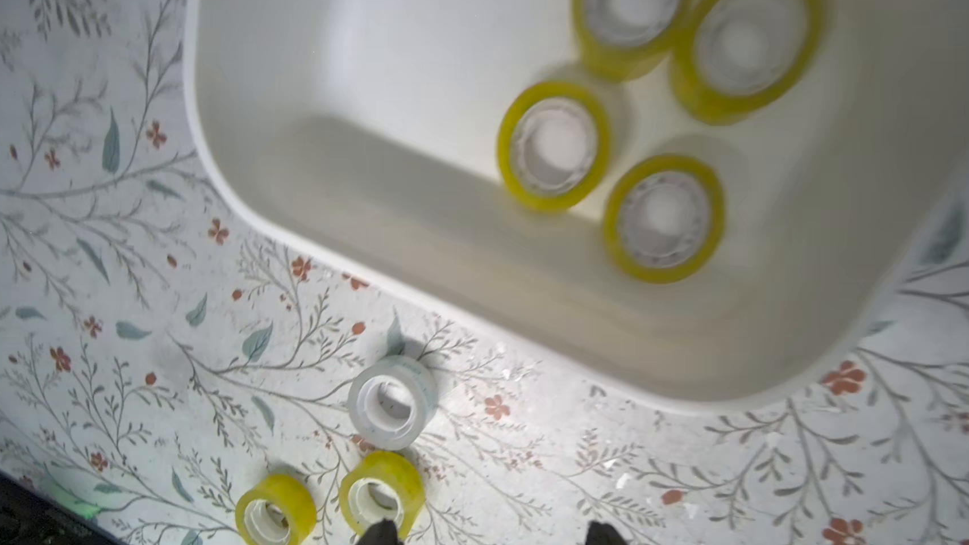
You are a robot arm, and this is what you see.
Depth estimate for the yellow roll at pixel (x=554, y=103), please. Answer: I'd say 0.159 m.
Find the true width of the yellow-tinted tape roll at pixel (x=274, y=511). Answer: Somewhere near 0.051 m.
Looking at the yellow roll at pixel (x=554, y=103), how wide is it? Answer: About 0.047 m.
Measure the yellow roll at pixel (x=554, y=103) to the yellow-tinted tape roll at pixel (x=274, y=511), straight line. Answer: It's about 0.277 m.
